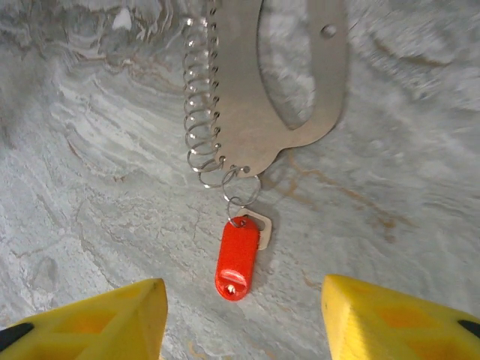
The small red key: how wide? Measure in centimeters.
2.1 cm
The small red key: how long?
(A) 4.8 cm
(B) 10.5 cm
(A) 4.8 cm
